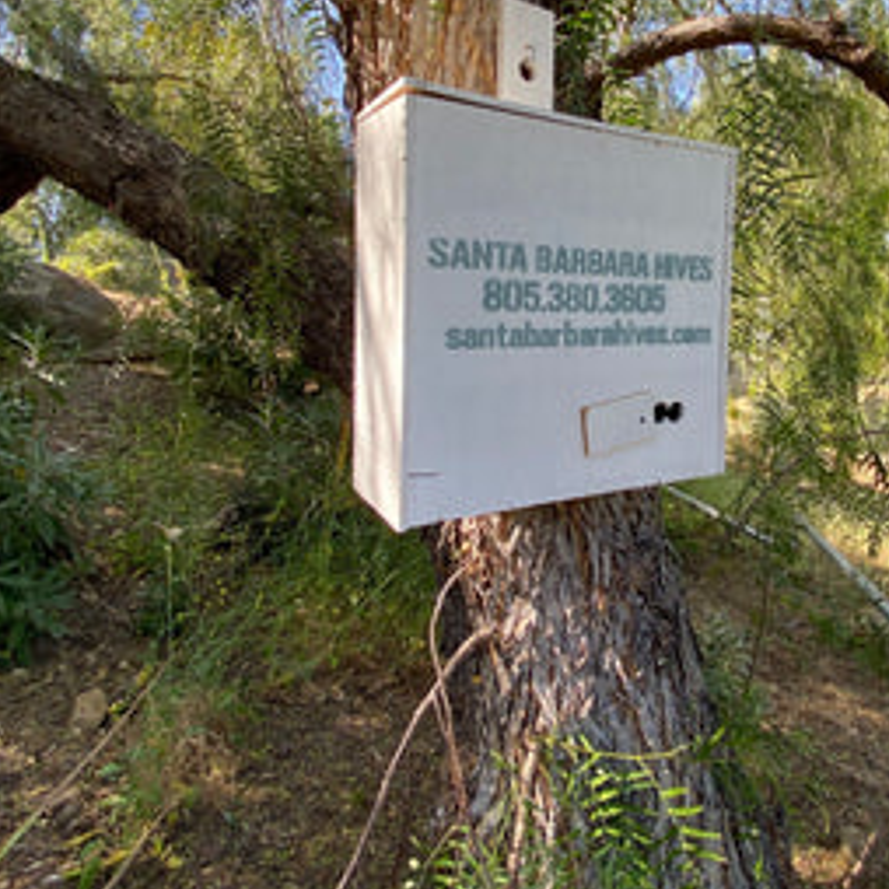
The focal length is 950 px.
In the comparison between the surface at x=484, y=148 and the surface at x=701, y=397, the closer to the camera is the surface at x=484, y=148.
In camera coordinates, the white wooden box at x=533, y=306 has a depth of 104.1 cm.
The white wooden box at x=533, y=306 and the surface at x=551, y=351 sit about 5.7 cm from each other.
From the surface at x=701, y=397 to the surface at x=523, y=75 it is 46.0 cm.
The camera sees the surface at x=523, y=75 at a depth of 115.2 cm.
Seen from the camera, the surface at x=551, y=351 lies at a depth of 105.9 cm.
